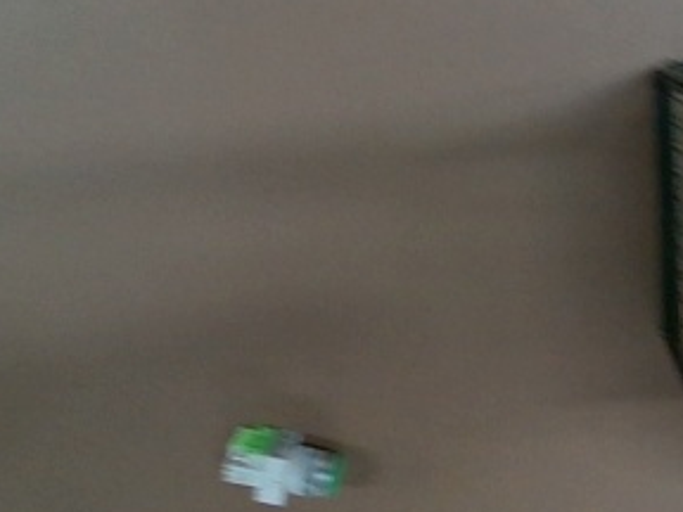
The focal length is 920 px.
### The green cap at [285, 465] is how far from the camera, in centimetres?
54.1 centimetres

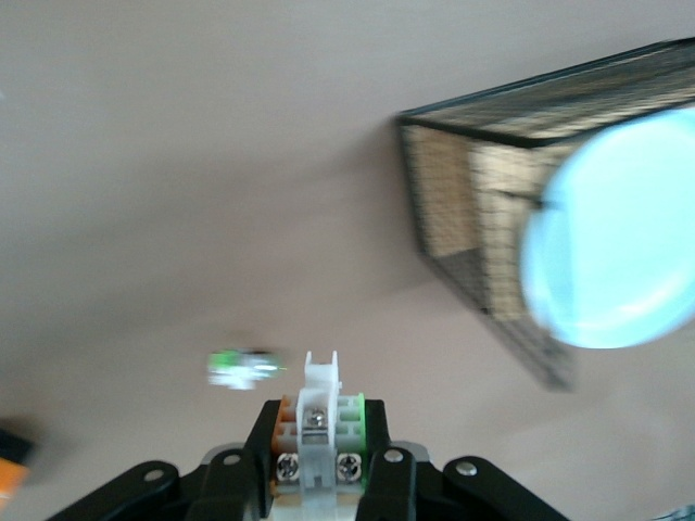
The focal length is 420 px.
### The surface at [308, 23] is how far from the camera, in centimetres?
36.8 centimetres

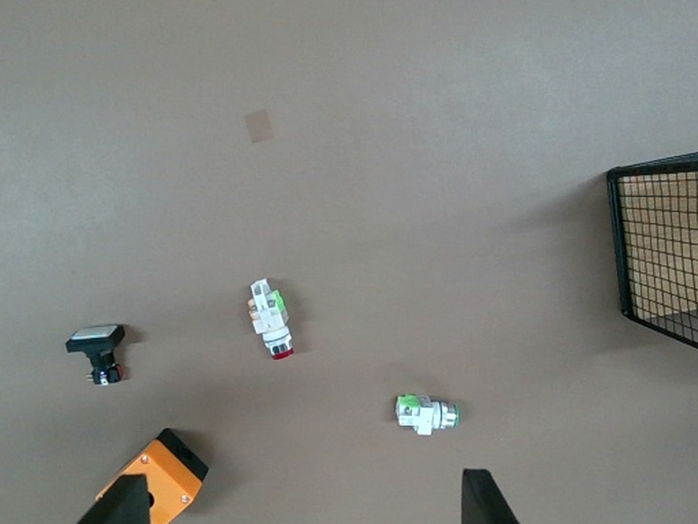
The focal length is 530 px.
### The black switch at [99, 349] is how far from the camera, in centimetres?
54.1 centimetres

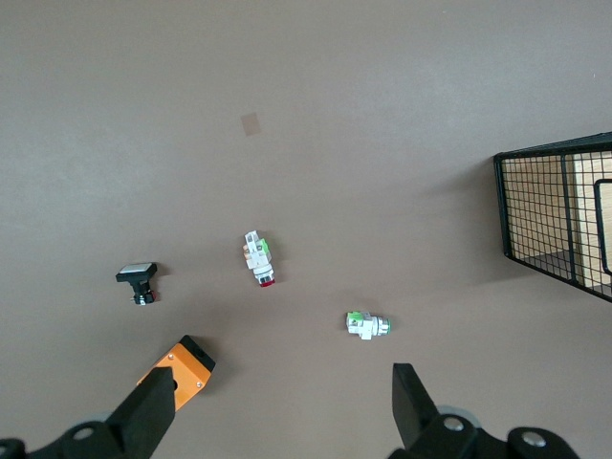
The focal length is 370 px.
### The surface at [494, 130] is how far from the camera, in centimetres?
53.2 centimetres

